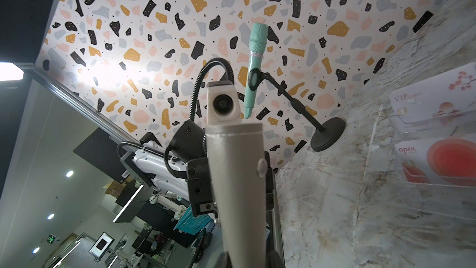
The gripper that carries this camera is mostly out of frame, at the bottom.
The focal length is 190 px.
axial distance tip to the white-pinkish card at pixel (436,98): 16.9 centimetres
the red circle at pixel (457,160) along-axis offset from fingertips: 12.2 centimetres
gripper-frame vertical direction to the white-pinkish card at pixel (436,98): up
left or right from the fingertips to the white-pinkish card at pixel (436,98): right
